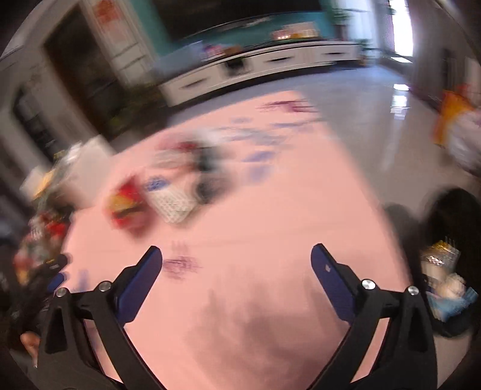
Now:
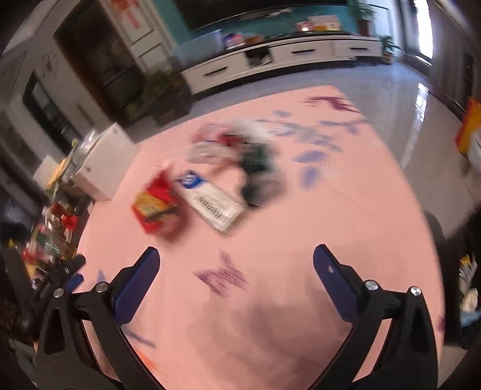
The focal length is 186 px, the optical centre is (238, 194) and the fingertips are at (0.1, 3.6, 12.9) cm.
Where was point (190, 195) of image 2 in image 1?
[155, 195]
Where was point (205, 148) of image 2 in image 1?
[169, 154]
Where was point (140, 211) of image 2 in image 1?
[113, 210]
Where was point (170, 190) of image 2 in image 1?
[137, 191]
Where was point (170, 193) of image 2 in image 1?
[139, 195]
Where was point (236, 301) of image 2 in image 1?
[192, 285]
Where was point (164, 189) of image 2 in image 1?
[132, 190]
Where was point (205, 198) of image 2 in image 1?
[167, 197]
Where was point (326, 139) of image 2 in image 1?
[277, 139]
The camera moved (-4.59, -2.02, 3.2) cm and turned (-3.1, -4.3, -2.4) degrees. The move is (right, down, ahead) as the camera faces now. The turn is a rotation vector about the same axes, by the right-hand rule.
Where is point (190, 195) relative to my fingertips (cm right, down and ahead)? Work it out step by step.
Same point in image 1: (155, 195)
Lens distortion: too large to triangulate
Estimated depth ≈ 26.5 cm
Right of the camera ≈ -7.1 cm
Down from the camera ≈ 0.0 cm
Offset = (right, down, depth) − fingertips = (-7.1, 0.0, 26.5) − (0.1, 3.6, 12.9) = (-7.2, -3.6, 13.6) cm
Between the fingers? no
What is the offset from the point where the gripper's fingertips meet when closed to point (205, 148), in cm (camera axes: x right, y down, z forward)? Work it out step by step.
Same point in image 1: (169, 154)
Lens distortion: too large to triangulate
Estimated depth ≈ 27.1 cm
Right of the camera ≈ -5.0 cm
Down from the camera ≈ -7.1 cm
Offset = (right, down, depth) − fingertips = (-5.0, -7.1, 27.1) − (0.1, 3.6, 12.9) = (-5.1, -10.7, 14.2) cm
Between the fingers? no
